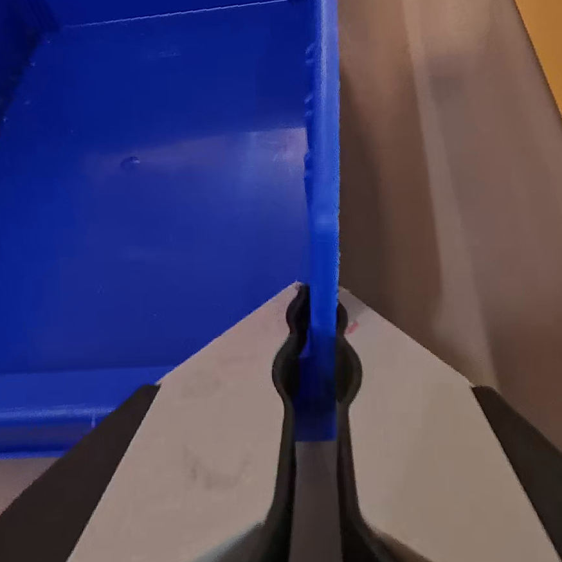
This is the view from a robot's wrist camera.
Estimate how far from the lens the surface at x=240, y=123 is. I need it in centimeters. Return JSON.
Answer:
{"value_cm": 27.5}
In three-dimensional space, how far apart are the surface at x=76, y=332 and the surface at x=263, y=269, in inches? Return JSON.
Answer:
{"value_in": 3.1}
